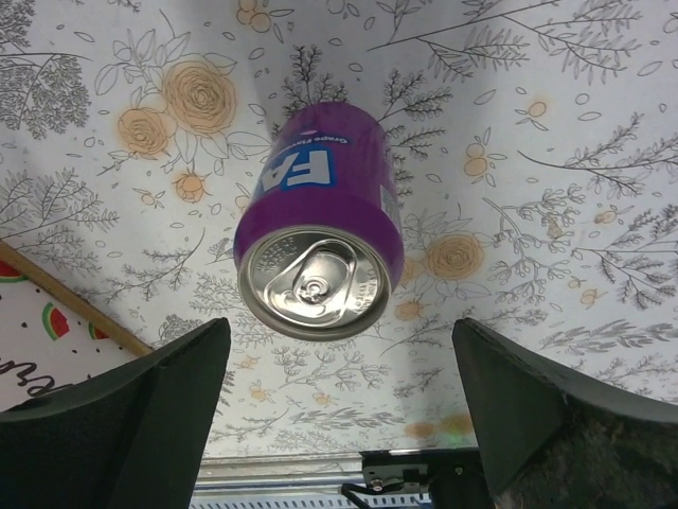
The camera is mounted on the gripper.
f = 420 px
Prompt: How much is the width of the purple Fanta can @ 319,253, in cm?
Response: Something like 5.9 centimetres.

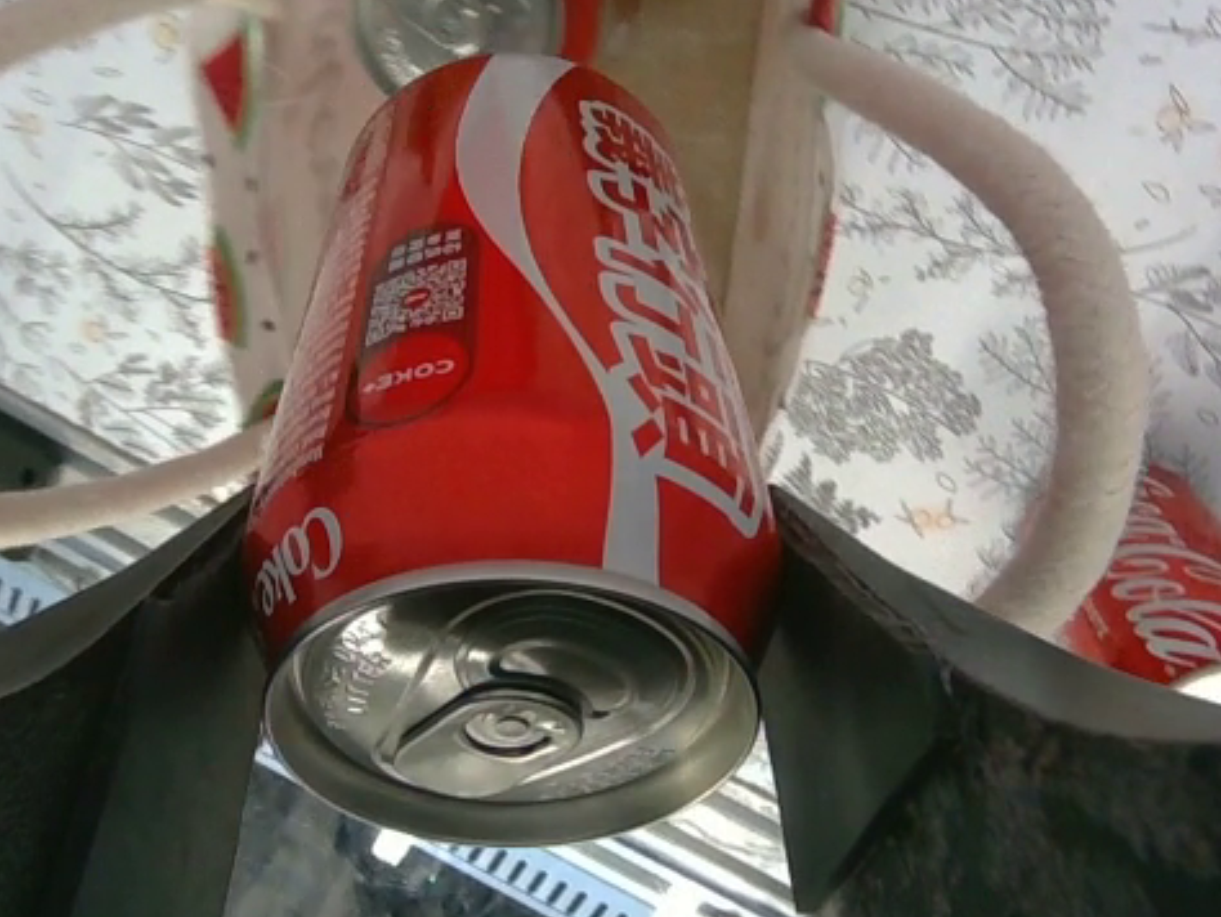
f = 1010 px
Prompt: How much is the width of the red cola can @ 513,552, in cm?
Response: Something like 5.8 centimetres.

